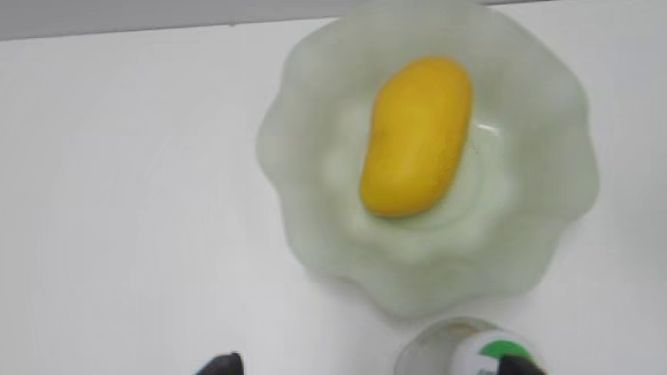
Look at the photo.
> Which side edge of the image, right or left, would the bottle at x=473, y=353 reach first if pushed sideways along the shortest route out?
right
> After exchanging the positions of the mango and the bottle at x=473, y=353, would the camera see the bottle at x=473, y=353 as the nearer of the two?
no
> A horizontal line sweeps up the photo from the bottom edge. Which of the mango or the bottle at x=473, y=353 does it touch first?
the bottle
